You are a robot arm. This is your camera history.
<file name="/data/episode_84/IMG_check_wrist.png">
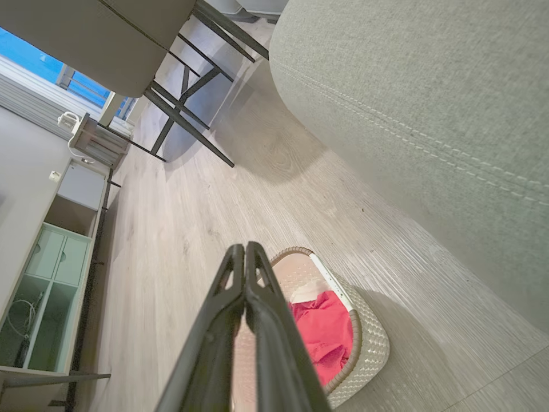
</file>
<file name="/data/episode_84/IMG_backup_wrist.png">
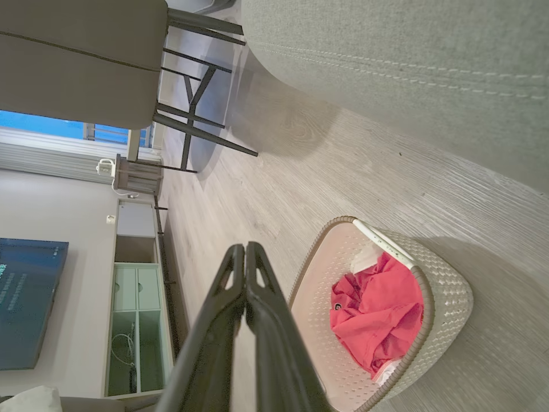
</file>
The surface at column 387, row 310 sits 0.46 meters from the camera.
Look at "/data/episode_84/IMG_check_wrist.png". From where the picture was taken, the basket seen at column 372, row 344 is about 0.40 meters away.
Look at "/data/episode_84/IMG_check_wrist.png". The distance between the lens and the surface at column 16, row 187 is 2.23 meters.
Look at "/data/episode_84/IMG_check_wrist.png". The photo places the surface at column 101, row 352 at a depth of 1.38 meters.
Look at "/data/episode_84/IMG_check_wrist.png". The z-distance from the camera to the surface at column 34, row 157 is 2.62 meters.
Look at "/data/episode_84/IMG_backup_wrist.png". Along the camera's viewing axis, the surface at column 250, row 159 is 1.18 meters out.
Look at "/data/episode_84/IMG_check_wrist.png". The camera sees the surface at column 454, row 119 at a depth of 0.20 meters.
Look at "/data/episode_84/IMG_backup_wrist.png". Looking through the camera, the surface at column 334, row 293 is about 0.57 meters away.
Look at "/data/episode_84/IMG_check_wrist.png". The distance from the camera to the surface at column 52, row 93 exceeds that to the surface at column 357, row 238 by 2.32 meters.
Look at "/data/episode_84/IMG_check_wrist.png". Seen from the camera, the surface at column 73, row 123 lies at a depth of 3.02 meters.
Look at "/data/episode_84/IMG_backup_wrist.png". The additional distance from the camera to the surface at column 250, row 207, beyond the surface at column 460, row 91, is 0.96 meters.
